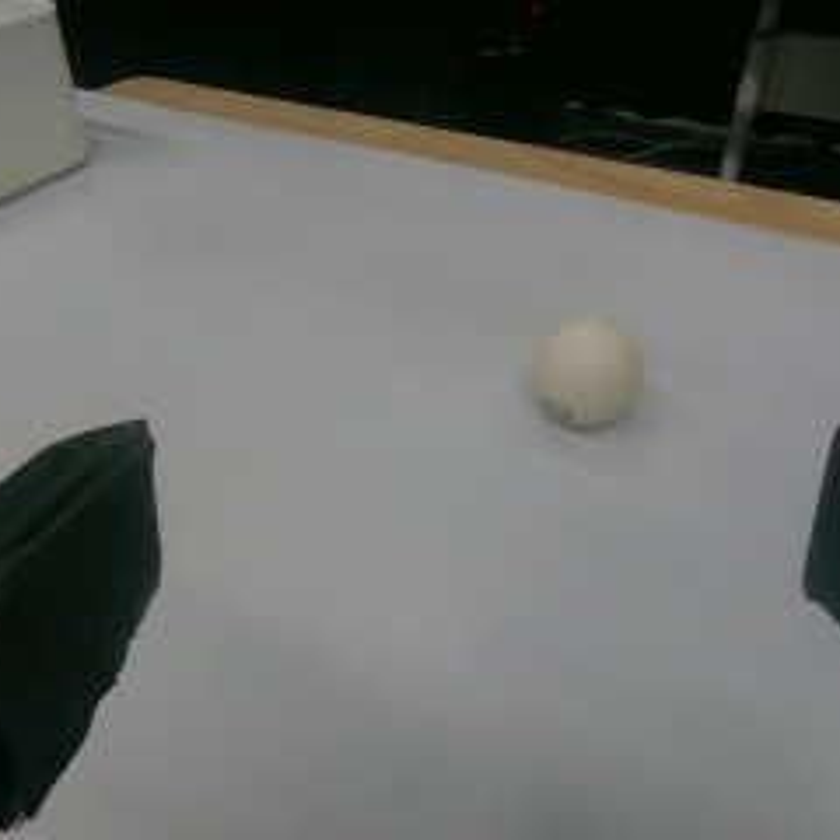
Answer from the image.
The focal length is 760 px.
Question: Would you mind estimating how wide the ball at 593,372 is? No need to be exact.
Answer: roughly 4 centimeters

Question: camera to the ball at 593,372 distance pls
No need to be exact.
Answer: roughly 27 centimeters

